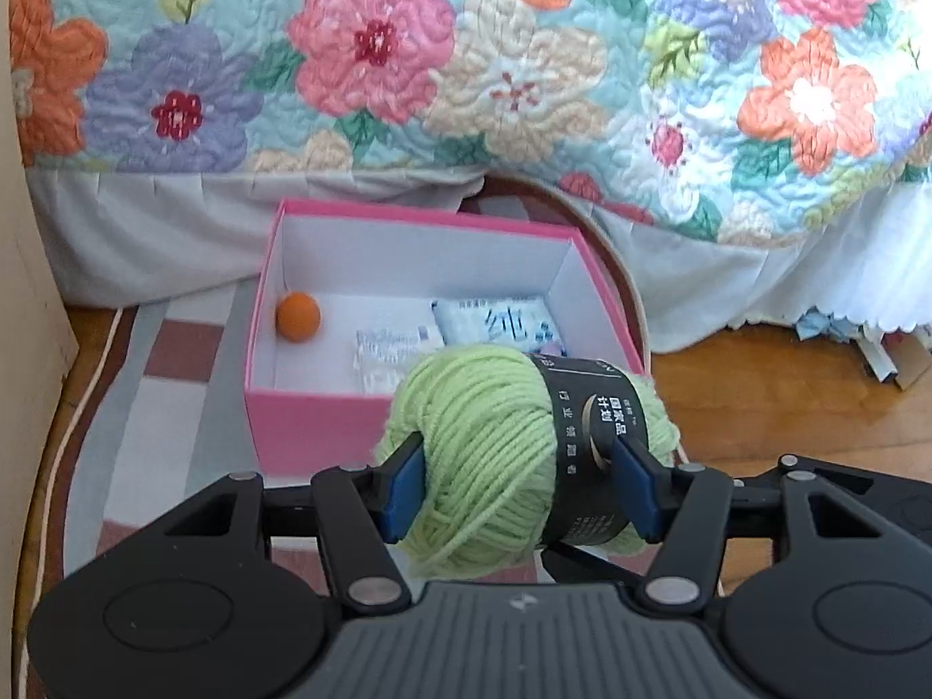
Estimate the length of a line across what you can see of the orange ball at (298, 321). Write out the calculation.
True size ~ 4.6 cm
Opposite edges: (298, 291), (298, 344)
Apparent size = 344 - 291 = 53 px
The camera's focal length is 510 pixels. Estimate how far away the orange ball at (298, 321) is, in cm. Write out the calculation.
Depth = focal length * true size / apparent size = 510 * 4.6 / 53 = 44.3 cm
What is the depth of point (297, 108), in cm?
40.2
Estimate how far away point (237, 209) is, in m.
0.41
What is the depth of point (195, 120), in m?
0.34
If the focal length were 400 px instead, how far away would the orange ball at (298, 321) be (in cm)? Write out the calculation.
Depth = focal length * true size / apparent size = 400 * 4.6 / 53 = 34.7 cm
